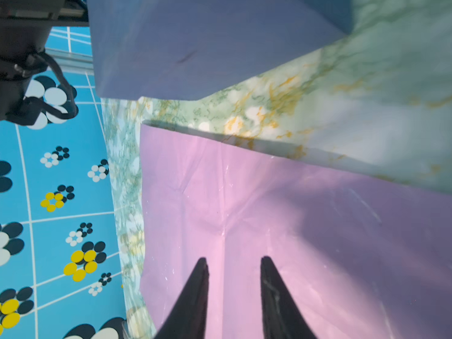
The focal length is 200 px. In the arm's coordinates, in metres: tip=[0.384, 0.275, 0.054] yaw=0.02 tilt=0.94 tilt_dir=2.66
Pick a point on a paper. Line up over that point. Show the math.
Paper: at (272, 210)
Going straight down, the gripper lands at: (283, 239)
Gap right in the image: about -0.008 m
Gap up in the image: about 0.014 m
Image right, in the arm's axes = (cos(yaw), sin(yaw)) = (cos(0.02), sin(0.02)) = (1.000, 0.020)
Image up, in the arm's axes = (-sin(yaw), cos(yaw)) = (-0.020, 1.000)
Move = gap right * image right + gap up * image up = -0.008 * (1.000, 0.020) + 0.014 * (-0.020, 1.000) = (-0.008, 0.014) m
New position = tip + move = (0.384, 0.275) + (-0.008, 0.014) = (0.376, 0.289) m
Distance to move = sqrt((-0.008)^2 + 0.014^2) = 0.016 m
Already lined up (within 0.02 m)? 0.016 < 0.02, so yes
